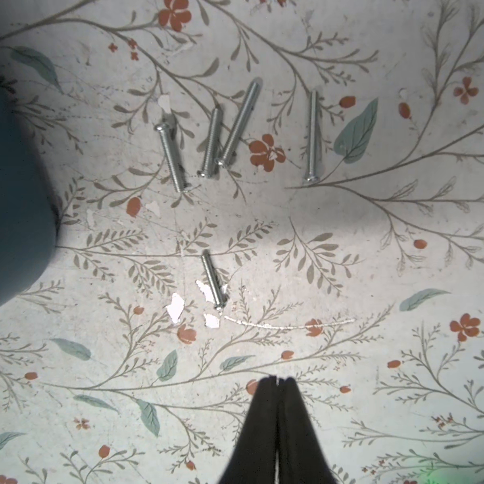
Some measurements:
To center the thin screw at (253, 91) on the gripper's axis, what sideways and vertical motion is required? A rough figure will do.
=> left by 2 centimetres, then up by 9 centimetres
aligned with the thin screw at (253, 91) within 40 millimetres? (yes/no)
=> no
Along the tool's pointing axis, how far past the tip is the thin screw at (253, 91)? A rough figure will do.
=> about 10 centimetres
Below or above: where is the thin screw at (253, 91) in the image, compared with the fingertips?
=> above
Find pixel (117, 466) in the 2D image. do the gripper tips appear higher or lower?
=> higher
